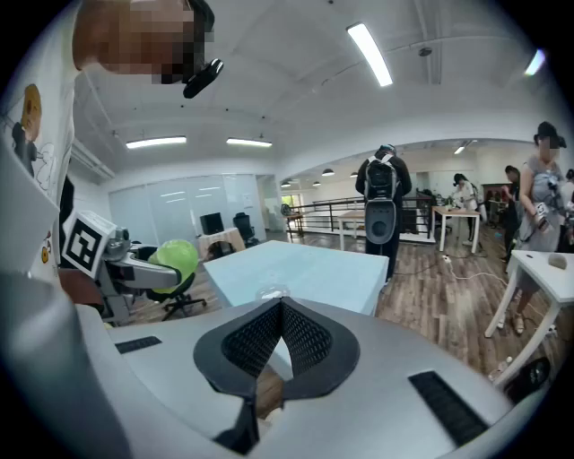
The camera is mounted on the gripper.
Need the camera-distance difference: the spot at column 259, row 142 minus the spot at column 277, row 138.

-0.91 m

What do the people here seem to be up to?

Several people seem to be working with hand-held gripper devices at small tables around the room.

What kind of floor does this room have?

It has a wood-look plank floor in brown and grey tones.

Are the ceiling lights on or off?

They're on.

